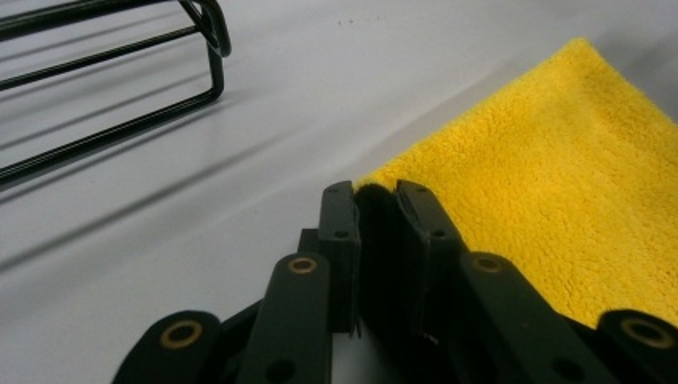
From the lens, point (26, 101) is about 0.116 m away.
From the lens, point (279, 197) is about 0.117 m away.
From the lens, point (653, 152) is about 0.122 m away.
